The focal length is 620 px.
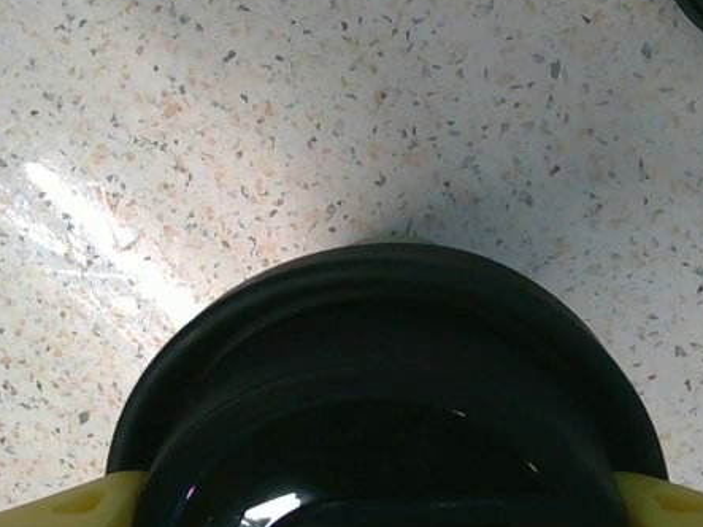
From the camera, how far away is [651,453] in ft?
0.290

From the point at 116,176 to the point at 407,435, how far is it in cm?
15.5

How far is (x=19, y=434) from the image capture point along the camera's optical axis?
22.0cm

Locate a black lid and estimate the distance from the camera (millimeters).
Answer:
(383, 364), 73 millimeters

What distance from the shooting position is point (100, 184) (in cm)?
19.9

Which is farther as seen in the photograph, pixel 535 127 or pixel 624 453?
pixel 535 127

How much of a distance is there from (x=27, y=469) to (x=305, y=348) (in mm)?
191

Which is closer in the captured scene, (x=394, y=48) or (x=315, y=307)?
(x=315, y=307)

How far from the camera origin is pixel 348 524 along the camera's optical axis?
0.077 m

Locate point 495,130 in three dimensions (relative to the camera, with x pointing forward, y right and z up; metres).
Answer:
(0.186, 0.043, 0.040)

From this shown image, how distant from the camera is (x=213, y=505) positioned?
0.077 meters

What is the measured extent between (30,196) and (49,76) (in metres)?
0.038

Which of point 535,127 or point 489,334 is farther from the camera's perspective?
point 535,127

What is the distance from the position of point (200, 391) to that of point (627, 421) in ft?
0.198

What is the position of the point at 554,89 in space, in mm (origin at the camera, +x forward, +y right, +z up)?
(182, 60, 51)

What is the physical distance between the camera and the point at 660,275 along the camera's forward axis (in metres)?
0.190

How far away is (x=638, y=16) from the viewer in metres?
0.176

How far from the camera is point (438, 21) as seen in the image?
0.181 meters
